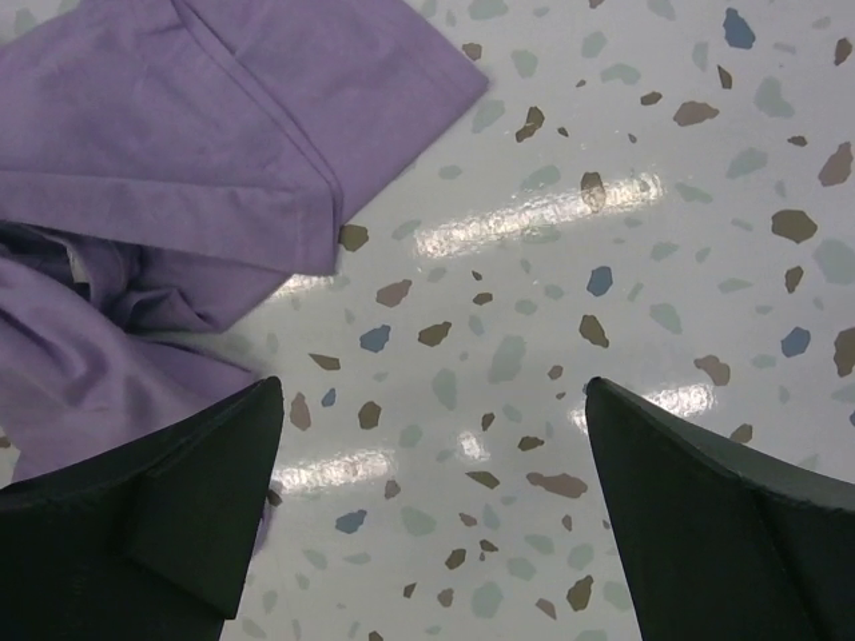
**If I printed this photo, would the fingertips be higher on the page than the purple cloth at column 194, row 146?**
No.

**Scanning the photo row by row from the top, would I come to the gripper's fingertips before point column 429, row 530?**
Yes.

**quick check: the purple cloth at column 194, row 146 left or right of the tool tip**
It's left for the purple cloth at column 194, row 146.

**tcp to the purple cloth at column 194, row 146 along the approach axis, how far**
18.2 cm forward.

